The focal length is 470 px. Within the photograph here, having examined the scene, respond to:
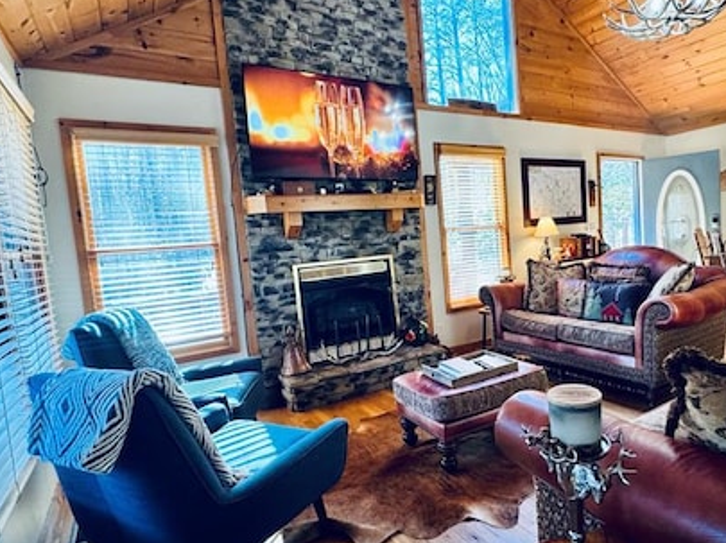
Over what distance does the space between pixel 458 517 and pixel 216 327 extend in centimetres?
253

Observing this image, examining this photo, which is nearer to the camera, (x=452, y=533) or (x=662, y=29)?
(x=452, y=533)

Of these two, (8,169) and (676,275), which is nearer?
(8,169)

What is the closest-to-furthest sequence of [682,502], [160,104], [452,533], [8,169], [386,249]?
[682,502]
[452,533]
[8,169]
[160,104]
[386,249]

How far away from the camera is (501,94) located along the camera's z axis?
529cm

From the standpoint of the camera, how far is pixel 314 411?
3868 millimetres

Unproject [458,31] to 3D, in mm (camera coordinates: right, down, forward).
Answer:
(1083, -2637, 5089)

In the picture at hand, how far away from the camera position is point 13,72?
3.25 meters

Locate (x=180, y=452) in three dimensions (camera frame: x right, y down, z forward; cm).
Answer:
(-53, 55, 153)

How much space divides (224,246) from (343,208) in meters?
1.01

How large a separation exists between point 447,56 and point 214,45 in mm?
2394

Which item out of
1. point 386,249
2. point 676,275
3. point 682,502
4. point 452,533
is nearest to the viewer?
point 682,502

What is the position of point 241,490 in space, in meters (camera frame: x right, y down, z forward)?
(-0.39, 0.74, 1.66)

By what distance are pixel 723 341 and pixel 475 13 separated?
4.22 meters

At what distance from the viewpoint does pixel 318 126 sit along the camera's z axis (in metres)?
4.15

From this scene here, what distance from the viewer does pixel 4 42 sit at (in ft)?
10.2

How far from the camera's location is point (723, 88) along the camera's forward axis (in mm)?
5280

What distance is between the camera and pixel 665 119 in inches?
246

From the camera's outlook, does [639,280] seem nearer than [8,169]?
No

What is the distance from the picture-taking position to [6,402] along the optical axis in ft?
6.94

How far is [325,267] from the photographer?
4.32 m

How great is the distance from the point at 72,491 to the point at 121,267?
2.18m

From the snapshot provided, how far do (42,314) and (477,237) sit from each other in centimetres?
378
